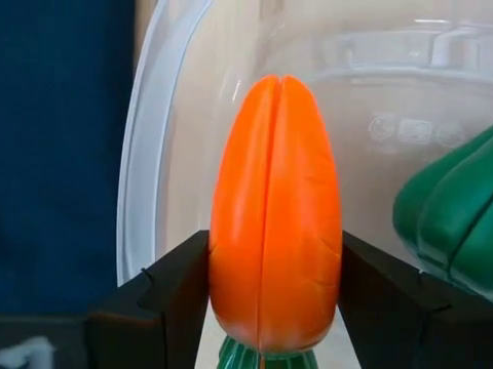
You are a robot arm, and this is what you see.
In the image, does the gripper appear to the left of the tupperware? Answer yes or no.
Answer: Yes
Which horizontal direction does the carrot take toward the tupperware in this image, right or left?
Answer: Right
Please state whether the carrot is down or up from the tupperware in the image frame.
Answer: Down
